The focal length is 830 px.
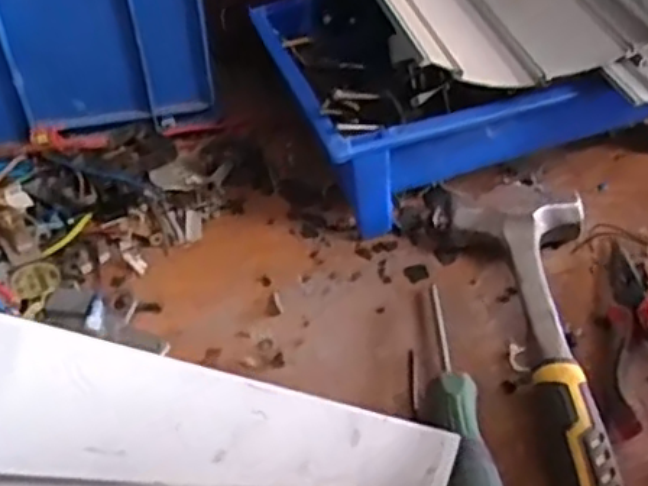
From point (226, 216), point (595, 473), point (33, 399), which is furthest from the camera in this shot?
point (226, 216)

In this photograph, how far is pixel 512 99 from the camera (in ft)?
1.766

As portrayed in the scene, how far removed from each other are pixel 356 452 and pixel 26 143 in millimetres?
464

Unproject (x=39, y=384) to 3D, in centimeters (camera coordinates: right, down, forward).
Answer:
(-5.2, 2.6, 16.1)

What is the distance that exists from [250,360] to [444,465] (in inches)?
7.80

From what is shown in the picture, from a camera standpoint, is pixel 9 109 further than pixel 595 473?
Yes

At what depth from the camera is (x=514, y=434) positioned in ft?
1.536

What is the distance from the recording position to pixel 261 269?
568mm

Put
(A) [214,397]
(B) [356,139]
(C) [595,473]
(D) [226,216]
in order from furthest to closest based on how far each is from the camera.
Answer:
(D) [226,216], (B) [356,139], (C) [595,473], (A) [214,397]

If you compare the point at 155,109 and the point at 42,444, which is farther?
the point at 155,109

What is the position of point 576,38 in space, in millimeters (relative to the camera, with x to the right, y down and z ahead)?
(171, -139, 544)

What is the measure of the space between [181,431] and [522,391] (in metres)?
0.326

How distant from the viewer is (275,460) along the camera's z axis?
237mm

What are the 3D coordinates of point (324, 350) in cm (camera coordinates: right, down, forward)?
(0.1, 6.6, 51.7)

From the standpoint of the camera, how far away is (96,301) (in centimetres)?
54.0

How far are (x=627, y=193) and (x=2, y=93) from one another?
18.63 inches

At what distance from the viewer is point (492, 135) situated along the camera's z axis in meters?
0.603

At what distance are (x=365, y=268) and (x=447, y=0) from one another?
0.669 ft

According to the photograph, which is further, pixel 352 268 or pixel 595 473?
pixel 352 268

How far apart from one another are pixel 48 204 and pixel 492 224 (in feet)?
1.017

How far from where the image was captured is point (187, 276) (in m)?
0.566

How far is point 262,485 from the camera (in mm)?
234

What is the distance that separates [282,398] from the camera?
0.231m
